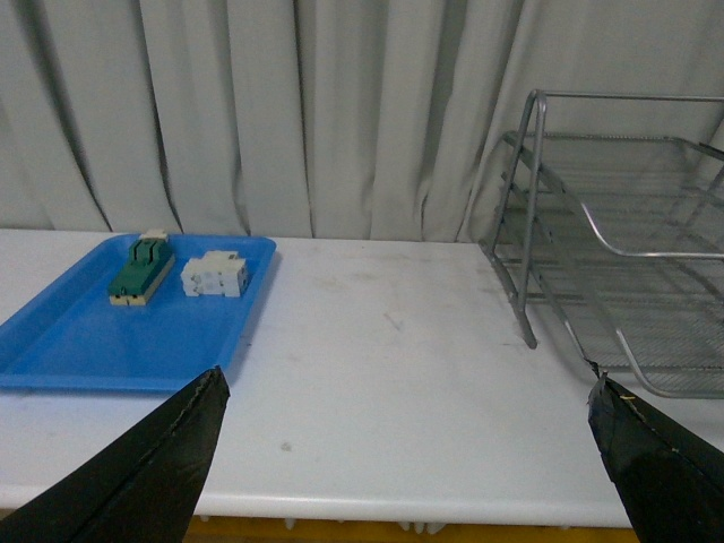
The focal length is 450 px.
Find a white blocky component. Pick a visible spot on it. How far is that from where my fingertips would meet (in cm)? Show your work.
Where the fingertips would meet: pixel (401, 373), depth ≈ 10.2 cm
White blocky component: pixel (215, 274), depth ≈ 59.4 cm
Forward = object depth - fingertip depth = 59.4 - 10.2 = 49.2 cm
Right of the fingertips ≈ -20.1 cm
Down from the fingertips ≈ -2.6 cm
Distance = √(forward² + right² + down²) = √(49.2² + (-20.1)² + (-2.6)²) = 53.2 cm
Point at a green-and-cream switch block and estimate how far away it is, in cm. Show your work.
Pixel: (140, 268)
Edge pixels: (126, 262), (161, 282)
Span in pixels = √((161 - 126)² + (282 - 262)²) = 40 px
True span ≈ 5.3 cm
Depth = focal length × true span / span in pixels = 450 × 5.3 / 40 = 59.6 cm
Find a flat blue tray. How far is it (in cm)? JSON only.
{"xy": [68, 351], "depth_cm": 50.7}
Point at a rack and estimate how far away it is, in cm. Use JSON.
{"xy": [527, 295], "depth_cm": 60.9}
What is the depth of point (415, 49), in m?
0.589
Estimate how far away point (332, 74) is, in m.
0.607
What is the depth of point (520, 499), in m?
0.367
